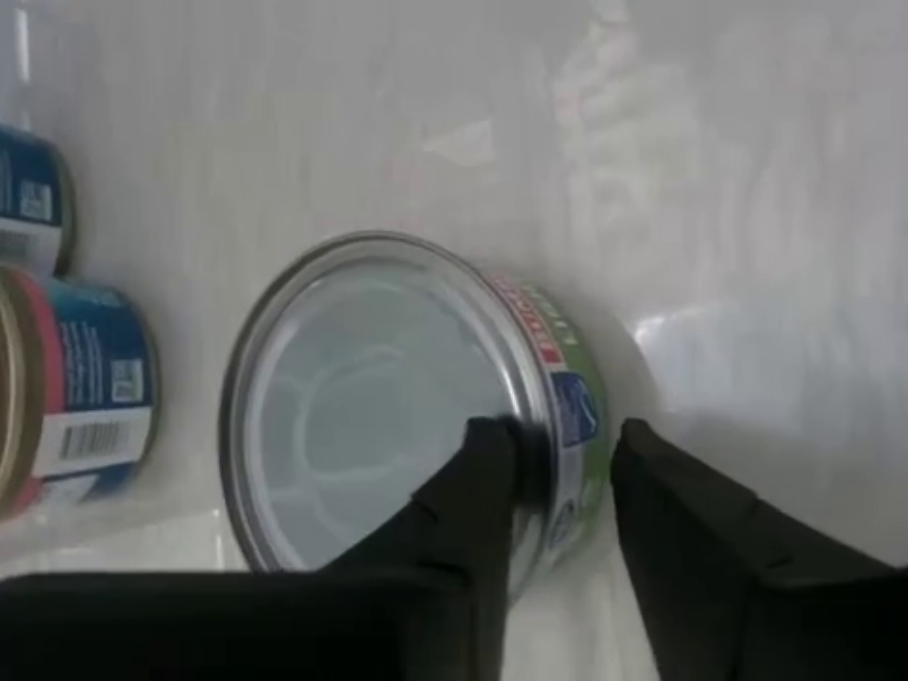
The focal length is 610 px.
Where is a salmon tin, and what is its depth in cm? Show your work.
Pixel: (25, 377)
Edge pixels: (25, 271), (25, 509)
Apparent span = 509 - 271 = 238 px
Real span ≈ 7.4 cm
Distance = focal length · real span / apparent span = 610 · 7.4 / 238 = 19.0 cm
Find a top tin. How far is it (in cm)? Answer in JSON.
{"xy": [381, 352], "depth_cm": 12.0}
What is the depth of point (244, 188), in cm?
19.4
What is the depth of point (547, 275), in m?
0.145
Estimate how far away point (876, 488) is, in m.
0.112
